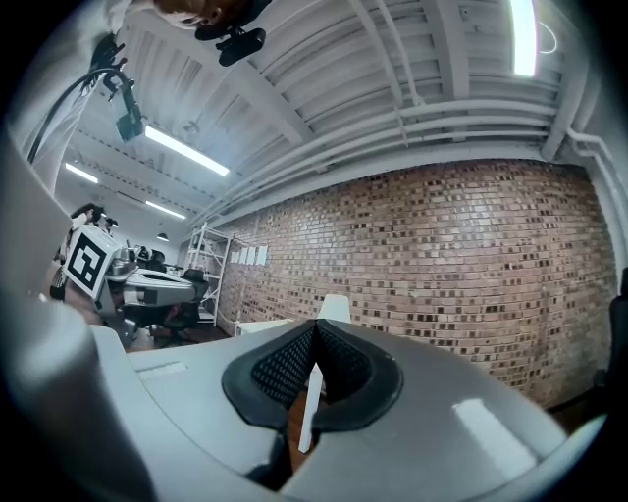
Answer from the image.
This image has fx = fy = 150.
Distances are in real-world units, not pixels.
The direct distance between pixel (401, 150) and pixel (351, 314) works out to 180 centimeters.
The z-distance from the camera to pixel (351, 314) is 121 centimeters.
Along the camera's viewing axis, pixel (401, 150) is 135 centimeters out.
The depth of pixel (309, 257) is 163 centimeters.
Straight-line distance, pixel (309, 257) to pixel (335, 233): 38 centimeters.
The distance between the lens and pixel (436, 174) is 109 centimeters.
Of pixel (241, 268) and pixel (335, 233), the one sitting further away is pixel (241, 268).
